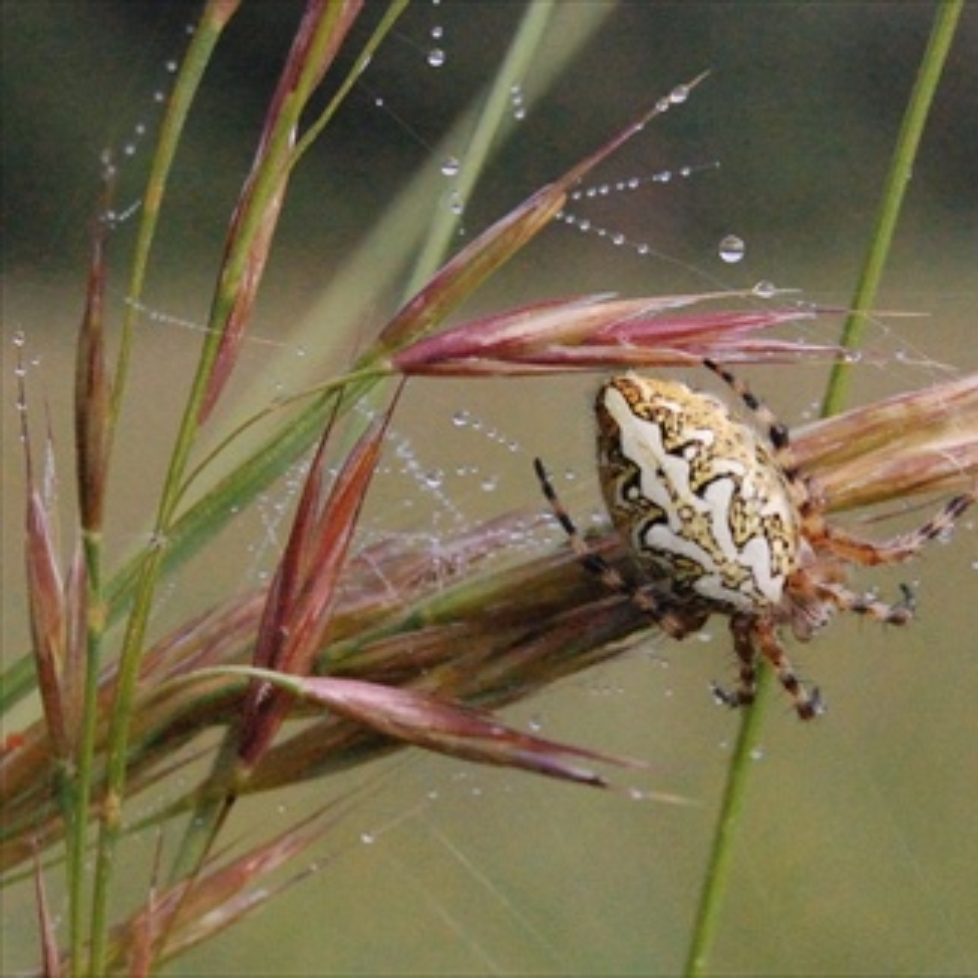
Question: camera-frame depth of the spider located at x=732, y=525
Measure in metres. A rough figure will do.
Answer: Looks like 0.13 m.

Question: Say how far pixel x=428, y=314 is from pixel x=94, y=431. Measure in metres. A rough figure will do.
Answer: Around 0.01 m.

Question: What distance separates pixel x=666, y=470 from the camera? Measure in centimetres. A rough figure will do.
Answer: It's about 12 cm away.

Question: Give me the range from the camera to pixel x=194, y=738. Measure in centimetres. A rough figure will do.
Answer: Somewhere near 10 cm.

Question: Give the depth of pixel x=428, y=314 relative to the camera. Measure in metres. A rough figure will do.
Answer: I'd estimate 0.10 m.

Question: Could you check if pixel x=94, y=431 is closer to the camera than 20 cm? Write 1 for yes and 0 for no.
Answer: 1

